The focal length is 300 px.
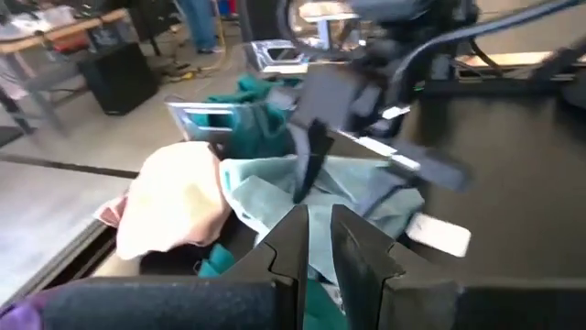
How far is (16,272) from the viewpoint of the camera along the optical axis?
5.141 feet

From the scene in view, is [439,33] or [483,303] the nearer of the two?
[483,303]

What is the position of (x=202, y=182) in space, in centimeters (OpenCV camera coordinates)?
(-10.2, 1.7, 32.8)

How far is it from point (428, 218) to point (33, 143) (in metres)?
3.809

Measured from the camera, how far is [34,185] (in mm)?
2291

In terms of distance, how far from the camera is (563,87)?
423 mm

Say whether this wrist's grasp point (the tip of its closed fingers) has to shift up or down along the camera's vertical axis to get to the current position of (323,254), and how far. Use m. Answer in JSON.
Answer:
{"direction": "down", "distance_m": 0.048}

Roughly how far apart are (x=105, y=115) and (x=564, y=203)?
148.77 inches

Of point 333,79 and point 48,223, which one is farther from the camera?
point 48,223

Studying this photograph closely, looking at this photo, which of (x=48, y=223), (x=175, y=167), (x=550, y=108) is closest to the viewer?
(x=175, y=167)

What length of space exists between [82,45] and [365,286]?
4020 millimetres

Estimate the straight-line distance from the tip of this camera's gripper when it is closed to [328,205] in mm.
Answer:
159

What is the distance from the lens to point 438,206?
307 mm

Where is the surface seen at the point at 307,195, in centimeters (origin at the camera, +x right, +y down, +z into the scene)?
(1.1, 2.6, 27.9)

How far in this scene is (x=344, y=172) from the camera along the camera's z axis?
11.37 inches

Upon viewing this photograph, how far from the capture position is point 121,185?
6.793 ft

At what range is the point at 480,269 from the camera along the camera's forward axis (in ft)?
0.805

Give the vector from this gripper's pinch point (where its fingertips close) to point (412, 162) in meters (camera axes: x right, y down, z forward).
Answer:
(0.070, -0.022, 0.094)

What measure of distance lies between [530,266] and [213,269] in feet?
0.854

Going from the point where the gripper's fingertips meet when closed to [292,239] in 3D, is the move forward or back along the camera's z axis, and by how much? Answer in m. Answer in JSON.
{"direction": "back", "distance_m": 0.034}

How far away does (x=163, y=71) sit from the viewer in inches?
157.12

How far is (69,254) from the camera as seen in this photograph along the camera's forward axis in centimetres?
32.4

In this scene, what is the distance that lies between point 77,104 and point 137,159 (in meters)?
1.684

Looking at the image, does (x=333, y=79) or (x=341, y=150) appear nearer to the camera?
(x=333, y=79)

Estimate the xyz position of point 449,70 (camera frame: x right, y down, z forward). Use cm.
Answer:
(25.8, -16.3, 49.4)

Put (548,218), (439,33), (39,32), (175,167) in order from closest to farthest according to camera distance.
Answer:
(439,33) → (548,218) → (175,167) → (39,32)

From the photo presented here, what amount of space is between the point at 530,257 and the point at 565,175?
0.420ft
